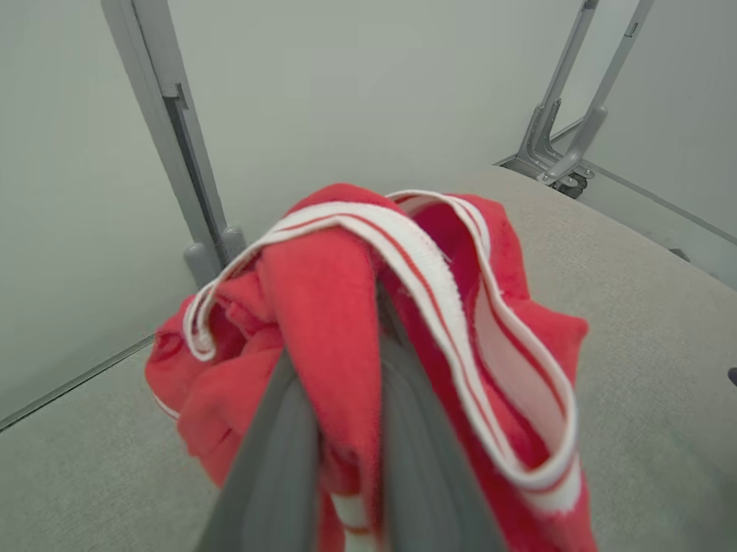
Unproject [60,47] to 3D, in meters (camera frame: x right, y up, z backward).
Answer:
(-0.248, 0.184, -0.279)

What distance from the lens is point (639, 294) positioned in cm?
44.3

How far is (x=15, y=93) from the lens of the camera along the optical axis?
0.906ft

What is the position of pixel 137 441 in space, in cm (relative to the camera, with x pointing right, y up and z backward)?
(-20.8, -14.9, -33.0)

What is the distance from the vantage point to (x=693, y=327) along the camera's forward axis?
1.371 ft

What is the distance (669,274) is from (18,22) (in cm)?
69.4

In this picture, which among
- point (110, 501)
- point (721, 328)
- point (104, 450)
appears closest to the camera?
point (110, 501)

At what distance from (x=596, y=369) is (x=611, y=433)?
6.2cm

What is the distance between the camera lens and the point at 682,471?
322 mm

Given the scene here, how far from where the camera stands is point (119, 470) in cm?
31.3

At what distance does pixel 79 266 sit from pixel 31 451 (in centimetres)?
18.5

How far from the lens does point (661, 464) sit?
12.74 inches

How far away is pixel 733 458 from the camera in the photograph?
0.333 metres

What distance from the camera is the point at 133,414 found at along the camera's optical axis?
34.8 centimetres

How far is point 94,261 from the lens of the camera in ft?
1.312

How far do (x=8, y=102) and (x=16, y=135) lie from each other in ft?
0.090

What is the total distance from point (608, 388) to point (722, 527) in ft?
0.428

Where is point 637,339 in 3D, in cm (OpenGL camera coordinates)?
(28.4, -6.7, -40.2)

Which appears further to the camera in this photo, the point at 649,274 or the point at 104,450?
the point at 649,274

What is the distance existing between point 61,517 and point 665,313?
0.619 m

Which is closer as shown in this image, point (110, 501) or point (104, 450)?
point (110, 501)

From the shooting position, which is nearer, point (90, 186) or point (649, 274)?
point (90, 186)

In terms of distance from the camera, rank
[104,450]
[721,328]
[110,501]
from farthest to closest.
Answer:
[721,328] > [104,450] > [110,501]
